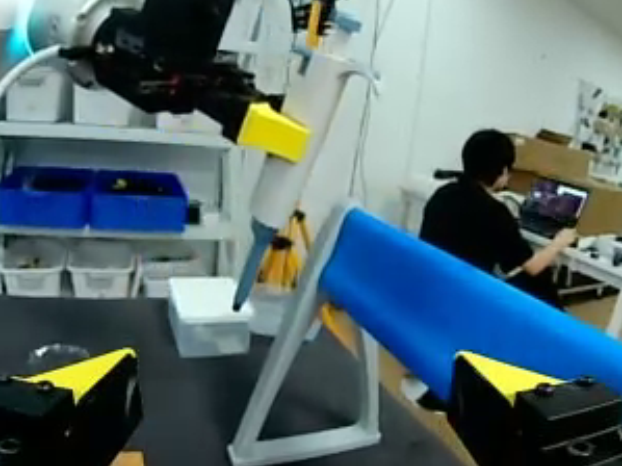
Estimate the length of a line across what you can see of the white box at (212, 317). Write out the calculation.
Real size ~ 11.2 cm
Endpoints: (169, 317), (252, 317)
Size in the image = 252 - 169 = 83 px
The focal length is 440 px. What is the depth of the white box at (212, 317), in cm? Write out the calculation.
Distance from the camera = focal length * real size / size in the image = 440 * 11.2 / 83 = 59.4 cm
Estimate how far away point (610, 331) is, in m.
1.299
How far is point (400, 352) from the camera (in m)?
0.244
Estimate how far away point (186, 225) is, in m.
1.921
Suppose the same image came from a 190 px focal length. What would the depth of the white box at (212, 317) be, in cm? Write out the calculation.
Distance from the camera = focal length * real size / size in the image = 190 * 11.2 / 83 = 25.6 cm
